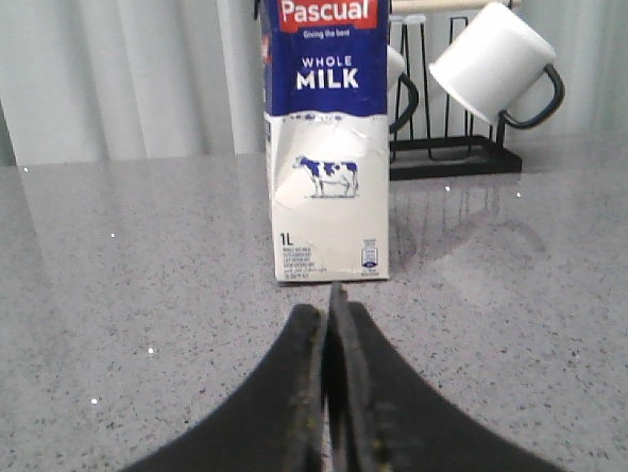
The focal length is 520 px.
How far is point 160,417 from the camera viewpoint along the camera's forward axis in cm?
24.2

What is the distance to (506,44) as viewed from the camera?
18.79 inches

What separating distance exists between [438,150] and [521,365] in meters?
0.436

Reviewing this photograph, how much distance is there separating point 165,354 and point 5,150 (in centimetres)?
57.4

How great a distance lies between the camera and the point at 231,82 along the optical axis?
67.2 centimetres

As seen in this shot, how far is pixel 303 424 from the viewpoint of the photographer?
67 mm

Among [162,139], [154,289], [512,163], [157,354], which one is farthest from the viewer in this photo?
[162,139]

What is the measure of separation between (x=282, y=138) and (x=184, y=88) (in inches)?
17.01

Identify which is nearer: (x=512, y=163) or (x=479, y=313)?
(x=479, y=313)

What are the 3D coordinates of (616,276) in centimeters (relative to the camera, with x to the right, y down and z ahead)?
(19.4, 2.6, 33.5)

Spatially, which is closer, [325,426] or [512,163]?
[325,426]

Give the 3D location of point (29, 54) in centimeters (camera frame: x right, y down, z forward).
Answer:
(-35.3, -22.5, 65.7)

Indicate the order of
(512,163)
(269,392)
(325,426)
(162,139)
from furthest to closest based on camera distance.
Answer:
(162,139) → (512,163) → (325,426) → (269,392)

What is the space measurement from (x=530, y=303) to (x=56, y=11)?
0.630 metres

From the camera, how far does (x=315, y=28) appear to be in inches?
11.28

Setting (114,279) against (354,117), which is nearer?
(354,117)

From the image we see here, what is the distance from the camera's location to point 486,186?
520 mm

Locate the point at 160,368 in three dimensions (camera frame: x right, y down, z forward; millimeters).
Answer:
(-79, 68, 276)

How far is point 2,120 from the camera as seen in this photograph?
2.303 ft

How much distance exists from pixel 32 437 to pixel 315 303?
0.524 feet

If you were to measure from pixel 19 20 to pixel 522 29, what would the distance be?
0.576 meters

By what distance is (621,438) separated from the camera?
0.697 feet

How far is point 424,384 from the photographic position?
79 mm
